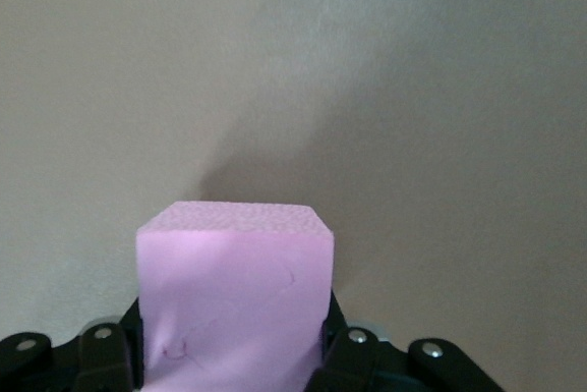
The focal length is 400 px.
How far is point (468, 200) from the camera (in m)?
0.190
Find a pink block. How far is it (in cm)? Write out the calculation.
Location: (235, 275)
Edges: (139, 300), (328, 300)
Size in pixels = 328 - 139 = 189 px
True size ≈ 5.7 cm
Depth = focal length × true size / size in pixels = 400 × 5.7 / 189 = 12.1 cm
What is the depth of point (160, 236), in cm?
11.7
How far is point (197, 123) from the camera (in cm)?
18.9
